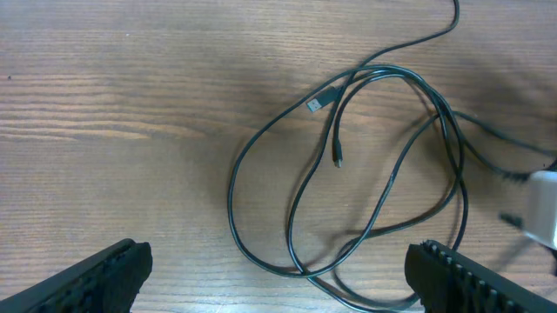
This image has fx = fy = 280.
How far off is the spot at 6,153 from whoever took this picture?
About 28.7cm

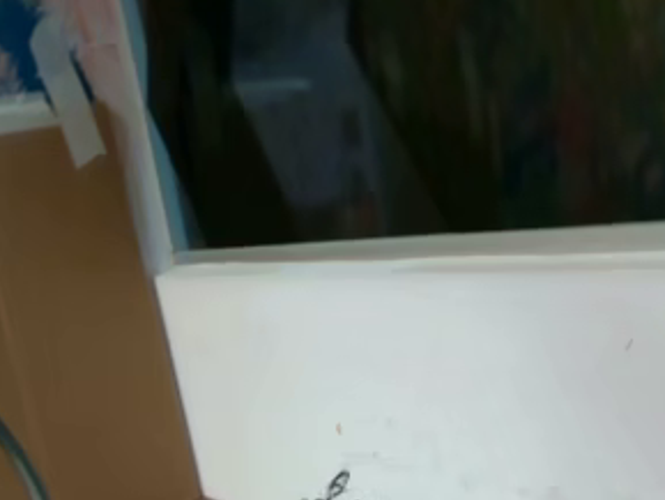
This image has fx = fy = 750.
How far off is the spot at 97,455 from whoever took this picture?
About 102.2cm

